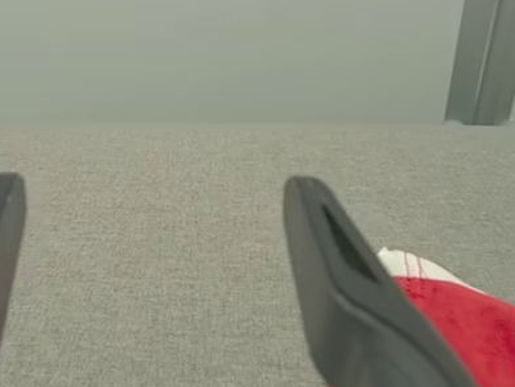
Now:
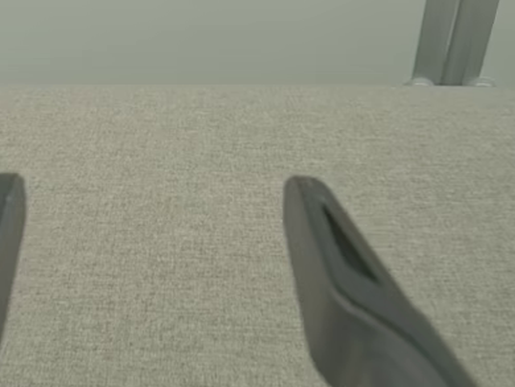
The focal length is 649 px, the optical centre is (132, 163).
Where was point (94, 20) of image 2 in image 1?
[145, 65]
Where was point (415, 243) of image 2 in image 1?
[452, 255]
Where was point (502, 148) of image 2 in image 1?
out of view
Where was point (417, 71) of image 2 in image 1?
[449, 115]
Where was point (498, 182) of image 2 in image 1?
out of view
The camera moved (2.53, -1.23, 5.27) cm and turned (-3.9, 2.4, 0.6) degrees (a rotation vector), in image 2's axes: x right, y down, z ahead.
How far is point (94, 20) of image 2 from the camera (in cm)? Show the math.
Same point in image 1: (145, 65)
Lens distortion: small
Corrected for the turn = (145, 65) rotated by (3.9, -2.4, -0.6) degrees = (117, 19)
Disparity in x = 117 - 94 = 23 px
Pixels from centre = 117 - 132 = -15 px
Depth = (focal length * move right - pixels from centre * move ahead) / disparity = (649 * 2.53 - (-15) * 5.27) / 23 = (1641.97 - (-79.05)) / 23 = 1721.02 / 23 = 74.8 cm
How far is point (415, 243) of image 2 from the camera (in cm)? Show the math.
Same point in image 1: (452, 255)
Lens distortion: small
Corrected for the turn = (452, 255) rotated by (3.9, -2.4, -0.6) degrees = (417, 206)
Disparity in y = 206 - 243 = -37 px
Pixels from centre = 206 - 163 = 43 px
Depth = (focal length * move down - pixels from centre * move ahead) / disparity = (649 * (-1.23) - 43 * 5.27) / (-37) = (-798.27 - 226.61) / (-37) = -1024.88 / (-37) = 27.7 cm
